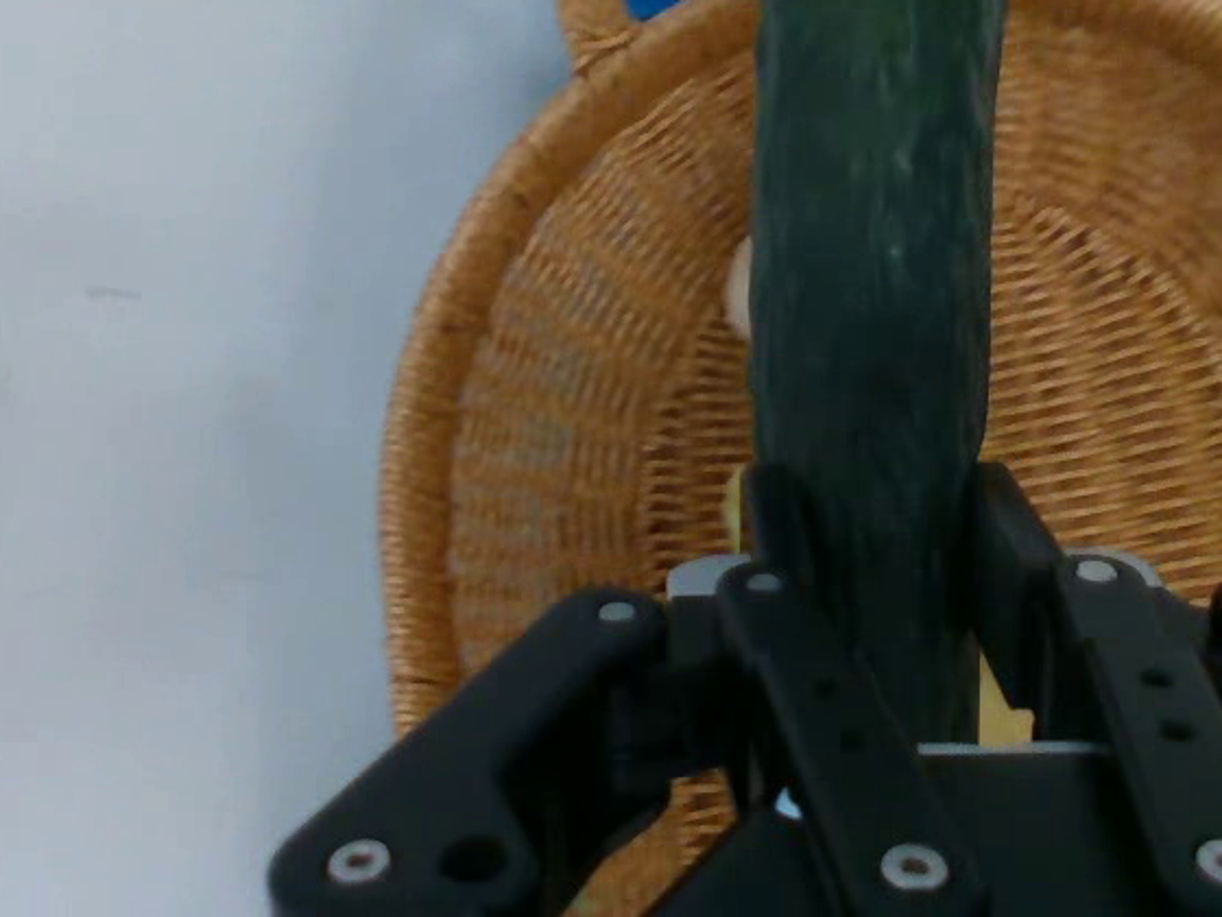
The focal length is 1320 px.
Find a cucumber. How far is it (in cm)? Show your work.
Pixel: (880, 33)
Endpoints: (752, 295), (989, 305)
Apparent size = sqrt((989 - 752)^2 + (305 - 295)^2) = 237 px
Physical size ≈ 3.4 cm
Distance = focal length * physical size / apparent size = 1320 * 3.4 / 237 = 18.9 cm
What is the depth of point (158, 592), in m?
0.396
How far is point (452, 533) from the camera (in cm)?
36.5
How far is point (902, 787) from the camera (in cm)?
10.4
